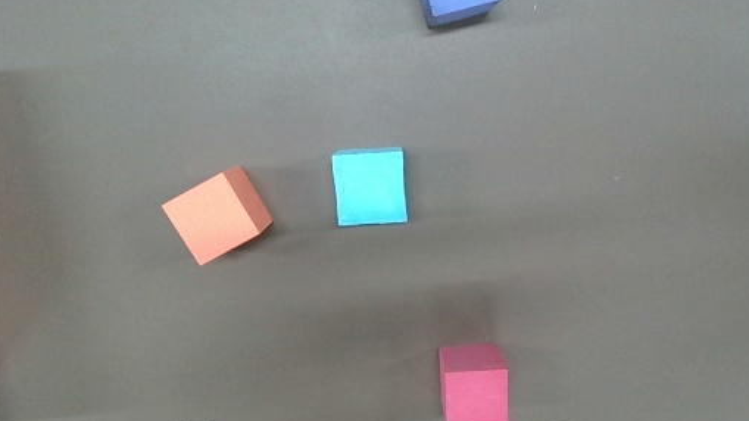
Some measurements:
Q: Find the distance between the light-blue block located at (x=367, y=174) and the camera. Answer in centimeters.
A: about 47.7 centimeters
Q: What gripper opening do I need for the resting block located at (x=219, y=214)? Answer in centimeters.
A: about 7.3 centimeters
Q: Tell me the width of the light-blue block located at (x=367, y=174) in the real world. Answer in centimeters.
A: about 5.7 centimeters
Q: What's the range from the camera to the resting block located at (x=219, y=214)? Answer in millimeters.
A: about 471 millimeters
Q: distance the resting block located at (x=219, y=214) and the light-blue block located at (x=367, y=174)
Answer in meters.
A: about 0.126 meters
